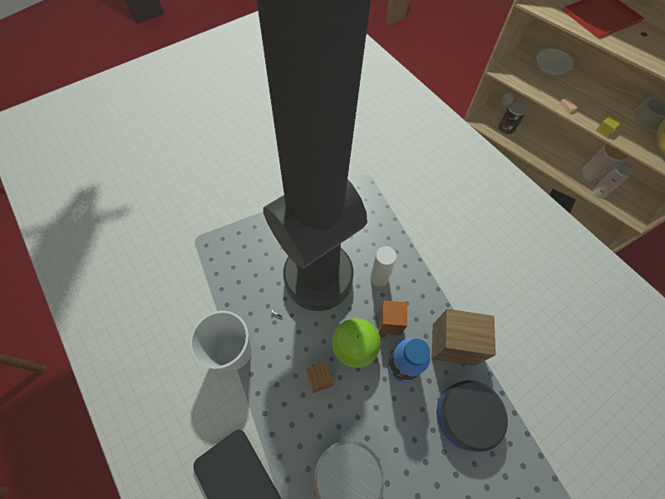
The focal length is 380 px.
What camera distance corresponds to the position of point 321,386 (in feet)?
1.66

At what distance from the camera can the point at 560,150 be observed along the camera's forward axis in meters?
1.54

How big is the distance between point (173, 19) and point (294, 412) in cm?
257.0

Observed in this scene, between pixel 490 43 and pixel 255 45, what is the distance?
1.90m

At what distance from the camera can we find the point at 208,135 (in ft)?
2.44

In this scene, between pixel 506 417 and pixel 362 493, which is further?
pixel 506 417

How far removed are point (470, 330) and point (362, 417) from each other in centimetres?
18.7

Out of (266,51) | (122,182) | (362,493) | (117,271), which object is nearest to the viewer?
(266,51)

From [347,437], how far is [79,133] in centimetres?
73.8

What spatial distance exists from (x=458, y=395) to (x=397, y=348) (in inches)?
4.15

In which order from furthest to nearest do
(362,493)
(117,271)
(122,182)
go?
(122,182) → (117,271) → (362,493)

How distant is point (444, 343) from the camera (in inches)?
19.53

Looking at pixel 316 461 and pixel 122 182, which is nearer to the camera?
pixel 316 461

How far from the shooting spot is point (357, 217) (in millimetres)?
420

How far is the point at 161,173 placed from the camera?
0.70 meters

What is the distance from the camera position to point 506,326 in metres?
0.58

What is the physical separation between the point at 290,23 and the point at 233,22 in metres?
0.85

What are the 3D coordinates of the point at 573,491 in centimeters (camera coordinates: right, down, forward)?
(30.7, 30.7, 48.4)

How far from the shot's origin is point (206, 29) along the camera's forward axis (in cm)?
226.1

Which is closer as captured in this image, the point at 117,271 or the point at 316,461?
the point at 316,461

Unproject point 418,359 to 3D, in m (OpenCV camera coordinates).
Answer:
(0.102, 0.131, 0.452)

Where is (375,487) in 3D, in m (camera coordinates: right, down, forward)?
(0.051, 0.283, 0.452)

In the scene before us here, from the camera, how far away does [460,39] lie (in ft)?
7.35
